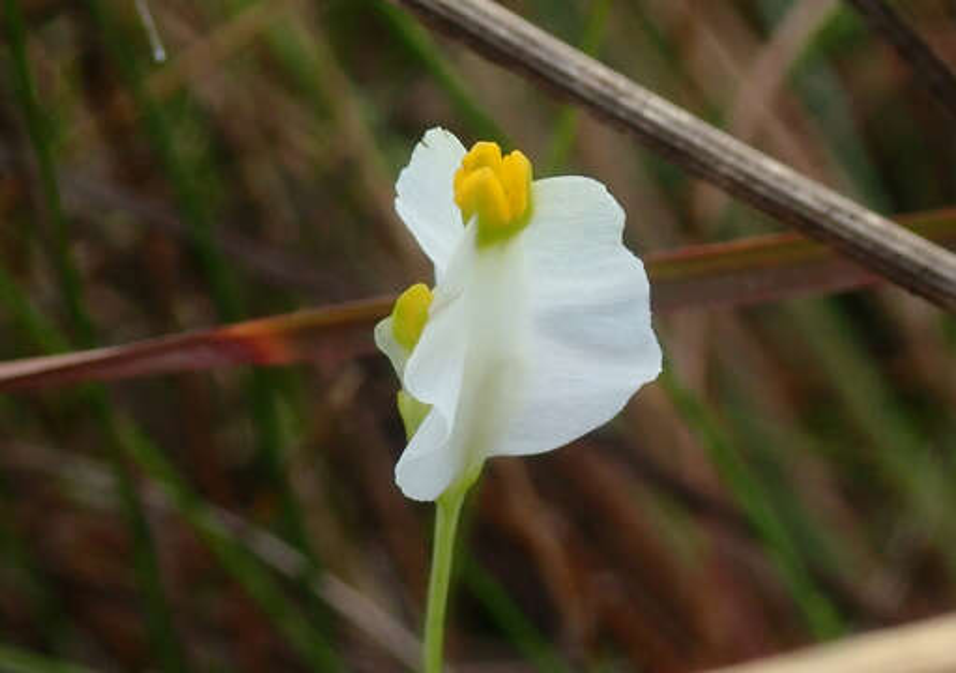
| required jaw opening for the white flower at [511, 313] | 0.9 centimeters |
| distance from the flower petal at [579, 318] to the yellow flower part at [494, 191] | 0.5 centimeters |
| estimated depth of the yellow flower part at [494, 191] | 8.5 centimeters |
